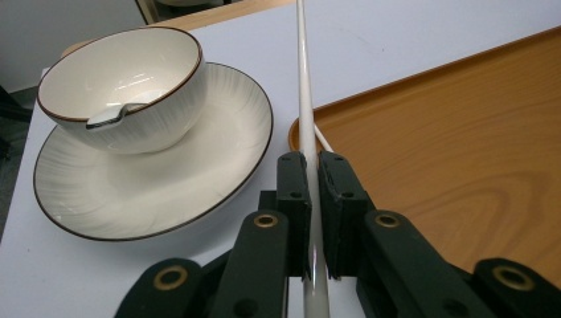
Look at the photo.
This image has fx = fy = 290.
Is the plate farther from the camera than the chopstick at pixel (316, 296), or is it the other way around?
the plate
How much jaw opening does the bowl at pixel (122, 96) require? No need to be exact.
4 inches
